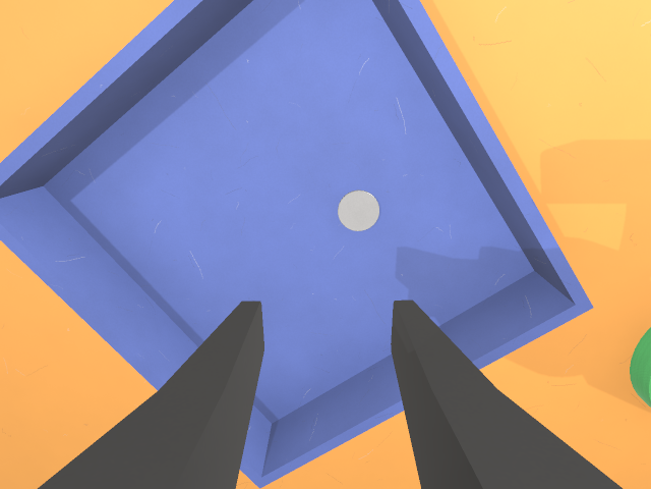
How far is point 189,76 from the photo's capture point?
0.203 m

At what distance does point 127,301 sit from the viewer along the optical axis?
0.229 metres

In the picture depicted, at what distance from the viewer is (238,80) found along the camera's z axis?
0.668ft

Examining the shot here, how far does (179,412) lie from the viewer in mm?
65

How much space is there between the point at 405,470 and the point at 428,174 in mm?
220

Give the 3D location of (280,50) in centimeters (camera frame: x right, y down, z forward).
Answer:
(-2.3, -9.7, 19.9)

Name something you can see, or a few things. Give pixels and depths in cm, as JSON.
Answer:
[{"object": "tray", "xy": [254, 195], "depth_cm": 22.4}, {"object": "coin", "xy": [358, 210], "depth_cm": 22.3}]

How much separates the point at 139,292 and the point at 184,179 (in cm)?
7.7

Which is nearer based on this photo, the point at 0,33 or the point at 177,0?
the point at 177,0

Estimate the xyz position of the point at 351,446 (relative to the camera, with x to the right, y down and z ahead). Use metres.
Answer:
(0.019, 0.147, 0.288)

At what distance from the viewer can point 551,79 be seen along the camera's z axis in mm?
204

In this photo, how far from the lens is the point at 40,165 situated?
7.59 inches

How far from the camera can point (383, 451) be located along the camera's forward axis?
0.949 ft

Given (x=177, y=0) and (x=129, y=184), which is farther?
(x=129, y=184)

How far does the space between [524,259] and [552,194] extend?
40 mm

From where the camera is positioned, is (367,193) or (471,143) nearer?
(471,143)

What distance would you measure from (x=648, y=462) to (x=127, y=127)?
41.3 centimetres

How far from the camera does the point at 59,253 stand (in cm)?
20.7
